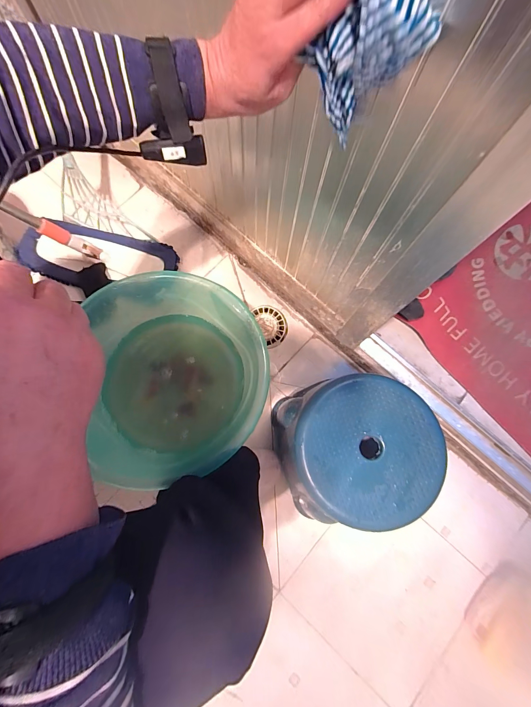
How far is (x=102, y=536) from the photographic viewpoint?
0.180m

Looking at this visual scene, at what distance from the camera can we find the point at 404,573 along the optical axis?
2.037 ft

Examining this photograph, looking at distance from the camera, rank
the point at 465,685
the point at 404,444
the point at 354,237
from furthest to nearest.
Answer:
the point at 465,685 > the point at 404,444 > the point at 354,237

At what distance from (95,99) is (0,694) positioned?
405 mm

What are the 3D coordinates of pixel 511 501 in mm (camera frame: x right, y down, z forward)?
(530, 319, 661)

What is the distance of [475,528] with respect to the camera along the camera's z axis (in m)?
0.652

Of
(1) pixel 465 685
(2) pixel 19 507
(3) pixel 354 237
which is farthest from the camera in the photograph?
(1) pixel 465 685

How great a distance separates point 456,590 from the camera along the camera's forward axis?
2.029ft

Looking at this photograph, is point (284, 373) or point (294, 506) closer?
point (294, 506)

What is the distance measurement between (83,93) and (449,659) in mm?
1014

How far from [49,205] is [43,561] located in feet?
3.223

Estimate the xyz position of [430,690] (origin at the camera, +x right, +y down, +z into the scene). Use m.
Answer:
(0.307, 0.629, 0.574)

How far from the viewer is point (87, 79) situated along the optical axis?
0.877 ft

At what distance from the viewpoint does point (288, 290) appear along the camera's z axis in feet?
2.289

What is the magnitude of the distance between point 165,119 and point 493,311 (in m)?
0.806

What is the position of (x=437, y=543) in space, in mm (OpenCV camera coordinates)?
(356, 393, 638)

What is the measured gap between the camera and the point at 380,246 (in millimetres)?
411

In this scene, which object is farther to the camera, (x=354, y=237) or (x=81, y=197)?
(x=81, y=197)

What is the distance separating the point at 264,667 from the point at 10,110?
0.879 metres

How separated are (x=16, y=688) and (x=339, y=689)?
666mm

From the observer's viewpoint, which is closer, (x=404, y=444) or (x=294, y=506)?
(x=404, y=444)

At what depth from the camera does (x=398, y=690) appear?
559 millimetres

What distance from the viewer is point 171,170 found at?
69.8 centimetres
